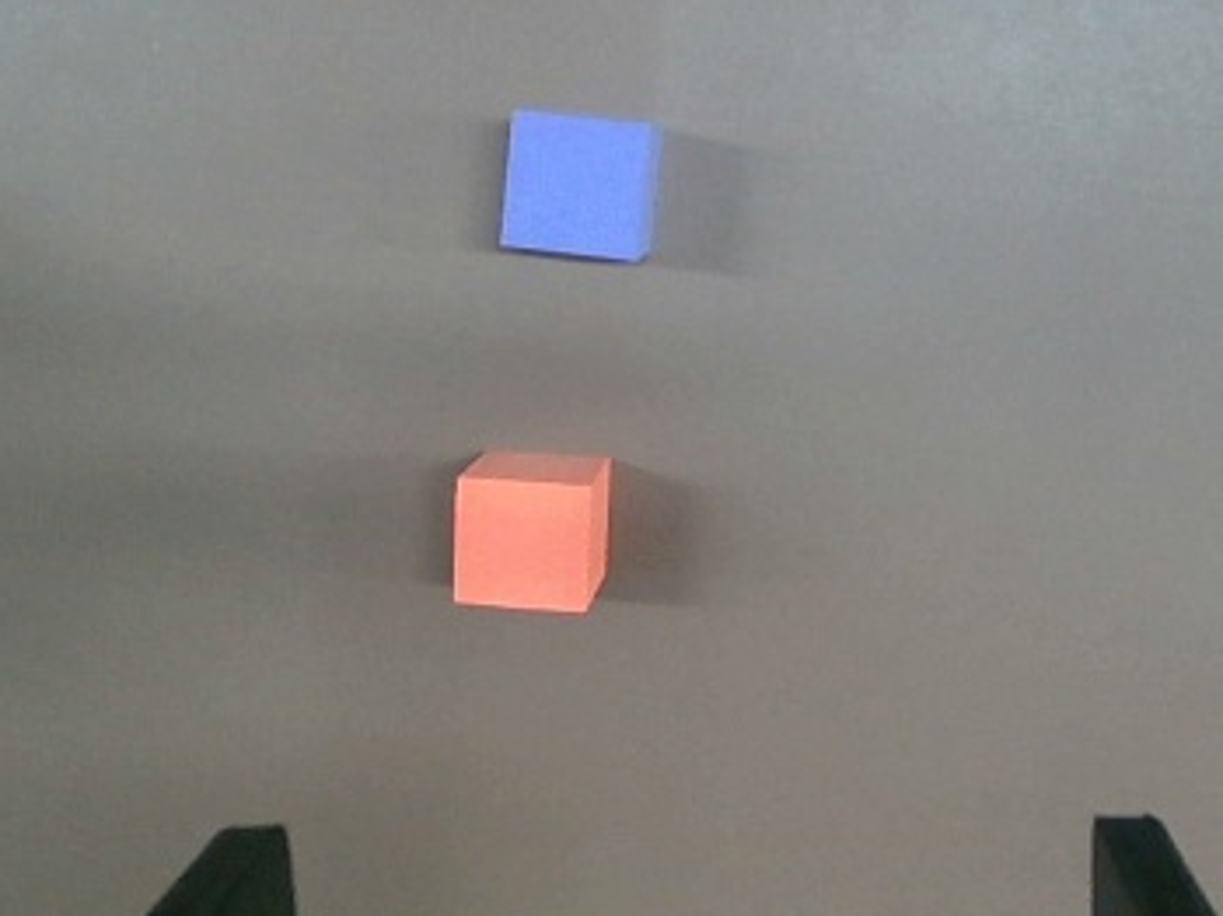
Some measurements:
Tell me if the small sky-blue matte cube would slide into a 10 cm opening without touching the sides.
(A) Yes
(B) No
A
Distance of the small sky-blue matte cube from the lens?
(A) 33.1 cm
(B) 59.2 cm
B
